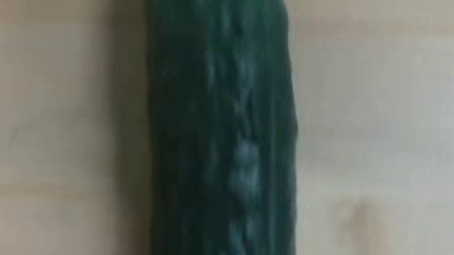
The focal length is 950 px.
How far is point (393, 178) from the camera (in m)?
0.293
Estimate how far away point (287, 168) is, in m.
0.262
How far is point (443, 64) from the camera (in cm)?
29.8
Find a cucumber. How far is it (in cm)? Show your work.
Location: (219, 198)
Opposite edges: (152, 167), (294, 166)
Apparent span = √((294 − 152)² + (167 − 166)²) = 142 px
Actual span ≈ 4.0 cm
Depth = focal length × actual span / apparent span = 950 × 4.0 / 142 = 26.8 cm
